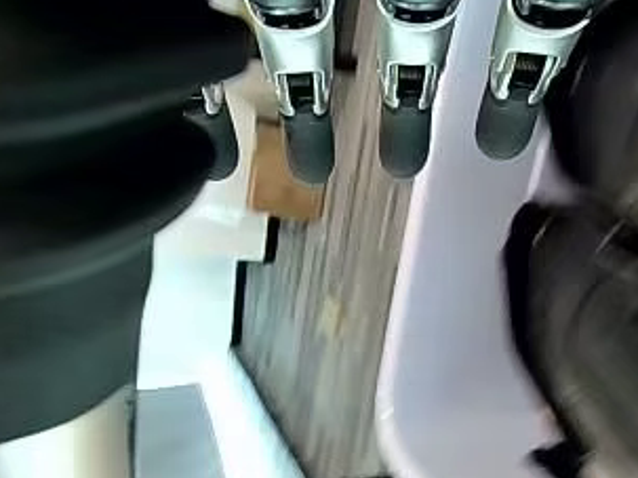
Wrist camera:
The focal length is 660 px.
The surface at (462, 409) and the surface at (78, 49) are 45.0 cm apart.
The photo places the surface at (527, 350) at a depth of 39.8 cm.
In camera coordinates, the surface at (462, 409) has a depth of 46.5 cm.
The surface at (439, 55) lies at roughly 14.1 cm from the camera.
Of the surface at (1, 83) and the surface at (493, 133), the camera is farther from the surface at (493, 133).
